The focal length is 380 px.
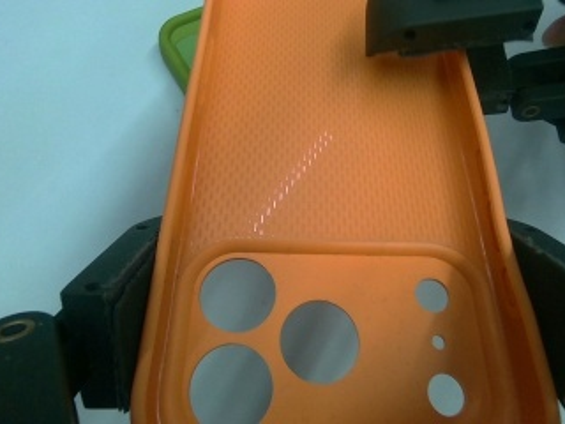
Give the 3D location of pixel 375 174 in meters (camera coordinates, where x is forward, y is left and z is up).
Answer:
(0.088, -0.021, 0.009)

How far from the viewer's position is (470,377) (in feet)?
0.23

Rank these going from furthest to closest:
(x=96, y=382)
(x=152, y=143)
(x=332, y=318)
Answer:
(x=152, y=143) > (x=332, y=318) > (x=96, y=382)

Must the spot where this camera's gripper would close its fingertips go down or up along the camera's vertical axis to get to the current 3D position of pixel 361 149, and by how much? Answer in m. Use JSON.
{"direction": "up", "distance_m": 0.021}

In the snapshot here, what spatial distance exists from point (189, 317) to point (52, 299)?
0.12m

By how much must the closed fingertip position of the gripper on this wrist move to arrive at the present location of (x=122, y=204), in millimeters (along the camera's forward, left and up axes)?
(61, 86, 10)

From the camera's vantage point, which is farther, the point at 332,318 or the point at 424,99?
the point at 332,318

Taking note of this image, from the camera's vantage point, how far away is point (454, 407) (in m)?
0.15

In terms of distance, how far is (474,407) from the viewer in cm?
7.0

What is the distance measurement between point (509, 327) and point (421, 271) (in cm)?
1.8

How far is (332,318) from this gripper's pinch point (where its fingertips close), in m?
0.06

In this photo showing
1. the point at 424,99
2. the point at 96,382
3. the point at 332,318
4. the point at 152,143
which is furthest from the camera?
the point at 152,143

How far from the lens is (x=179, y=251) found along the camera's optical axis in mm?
77

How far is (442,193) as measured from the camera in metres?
0.09

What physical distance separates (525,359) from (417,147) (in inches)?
1.96

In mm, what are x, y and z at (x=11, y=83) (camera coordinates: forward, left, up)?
(194, 136, 64)

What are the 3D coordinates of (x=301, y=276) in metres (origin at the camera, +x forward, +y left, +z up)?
(0.076, -0.004, -0.013)

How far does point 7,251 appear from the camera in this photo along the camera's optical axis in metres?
0.16

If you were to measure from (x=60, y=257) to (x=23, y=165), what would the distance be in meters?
0.05

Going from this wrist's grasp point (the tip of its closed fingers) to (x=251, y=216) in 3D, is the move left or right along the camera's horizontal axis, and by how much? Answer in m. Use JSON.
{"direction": "left", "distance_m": 0.020}

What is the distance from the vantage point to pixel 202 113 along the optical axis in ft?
0.30

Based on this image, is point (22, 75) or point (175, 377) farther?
point (22, 75)

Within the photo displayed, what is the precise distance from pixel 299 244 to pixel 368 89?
1.89 inches

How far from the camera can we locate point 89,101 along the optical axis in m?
0.19

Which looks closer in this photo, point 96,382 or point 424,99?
point 96,382

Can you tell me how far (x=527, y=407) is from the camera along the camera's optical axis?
0.216 feet

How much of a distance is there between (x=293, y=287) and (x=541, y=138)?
0.19m
